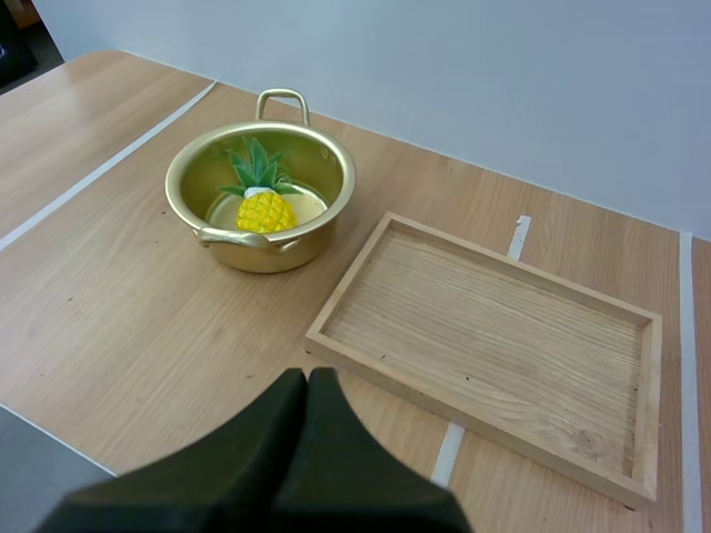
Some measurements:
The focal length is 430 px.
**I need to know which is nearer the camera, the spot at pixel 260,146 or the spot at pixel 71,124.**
the spot at pixel 260,146

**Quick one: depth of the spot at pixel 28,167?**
about 47.1 centimeters

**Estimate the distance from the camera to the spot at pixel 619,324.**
about 37.2 centimeters

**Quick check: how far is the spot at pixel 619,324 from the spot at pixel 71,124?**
about 63.9 centimeters

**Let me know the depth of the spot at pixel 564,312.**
about 37.8 centimeters

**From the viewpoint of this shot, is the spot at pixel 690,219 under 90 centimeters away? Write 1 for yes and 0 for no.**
1

